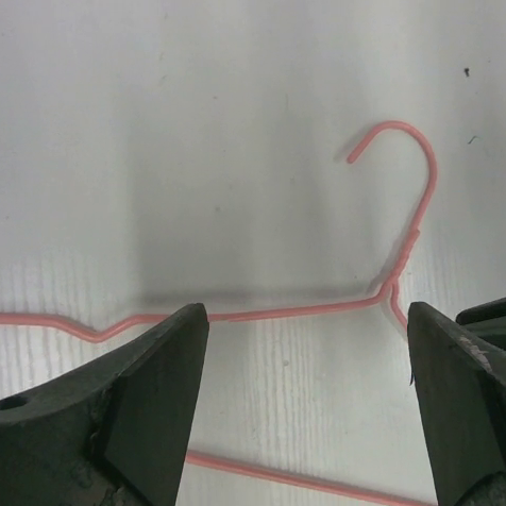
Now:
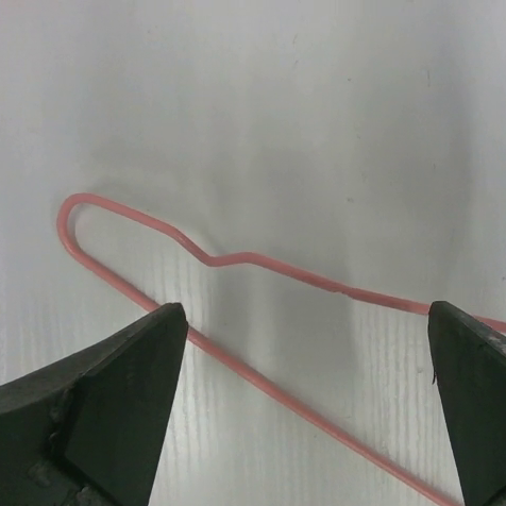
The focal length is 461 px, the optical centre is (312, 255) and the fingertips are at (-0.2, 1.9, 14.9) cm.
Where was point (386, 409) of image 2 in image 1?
[259, 423]
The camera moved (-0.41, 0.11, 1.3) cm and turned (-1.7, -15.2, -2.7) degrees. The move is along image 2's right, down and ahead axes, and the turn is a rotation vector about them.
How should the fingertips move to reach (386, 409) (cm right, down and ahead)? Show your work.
Match in image 1: (259, 423)
Lens distortion: small
Corrected for the turn = (259, 423) rotated by (1.7, 15.2, 2.7) degrees = (374, 408)
Disparity in x = 374 - 386 = -12 px
Pixels from centre = 374 - 312 = 62 px
Depth = (focal length × move right - pixels from centre × move ahead) / disparity = (461 × (-0.41) - 62 × 1.3) / (-12) = (-189.01 - 80.6) / (-12) = -269.61 / (-12) = 22.5 cm
Right of the camera = (x - centre x) × depth / focal length = (386 - 312) × 22.5 / 461 = 3.6 cm
Down from the camera = (y - centre y) × depth / focal length = (409 - 255) × 22.5 / 461 = 7.5 cm
Offset = (right, down, depth) - fingertips = (3.6, 7.5, 22.5) - (-0.2, 1.9, 14.9) = (3.8, 5.6, 7.6) cm
Would closing now pinch that exact spot? no
